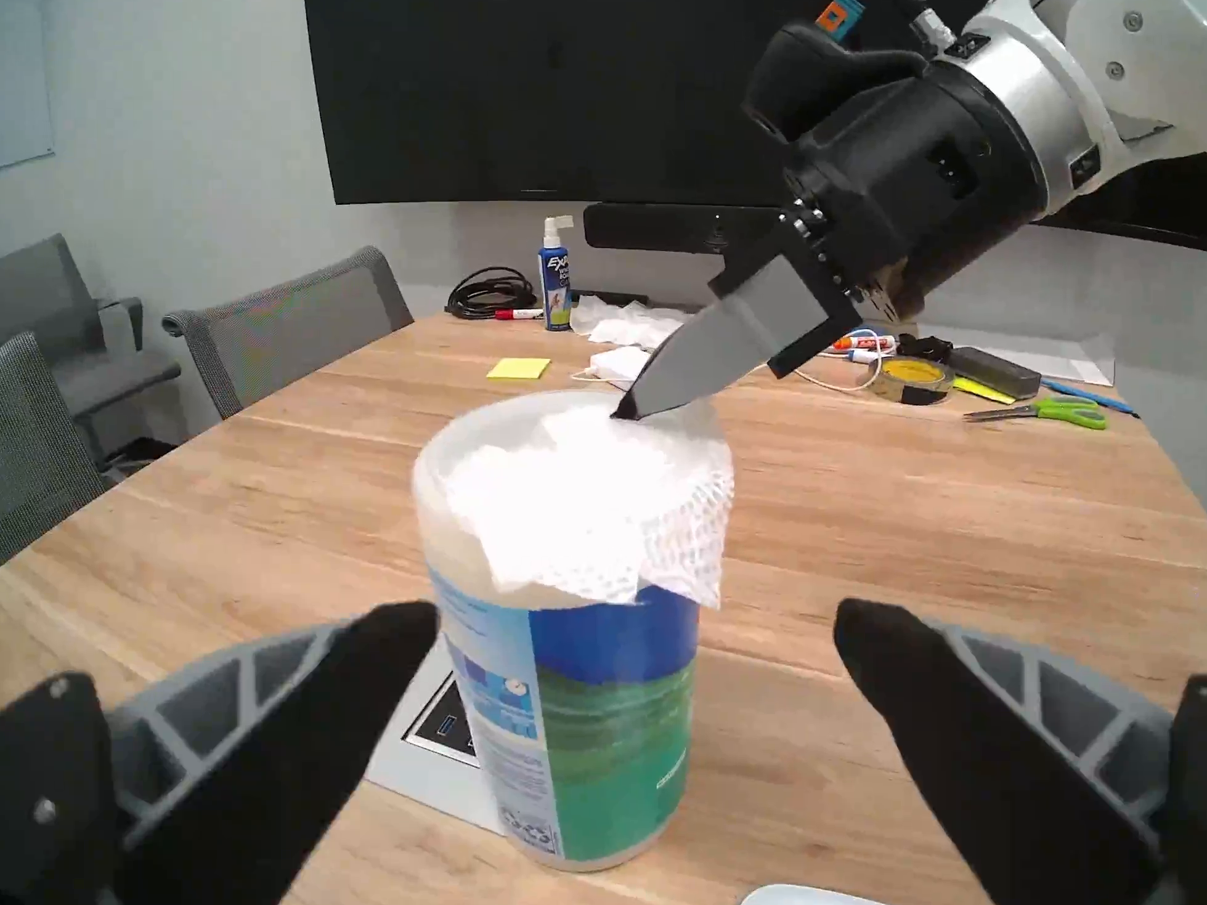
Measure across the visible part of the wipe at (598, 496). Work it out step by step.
Actual span ≈ 9.4 cm
Endpoints: (441, 481), (729, 509)
Span in the image = sqrt((729 - 441)^2 + (509 - 481)^2) = 289 px
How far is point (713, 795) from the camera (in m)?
0.314
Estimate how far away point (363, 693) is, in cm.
8.5
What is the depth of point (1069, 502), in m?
0.550
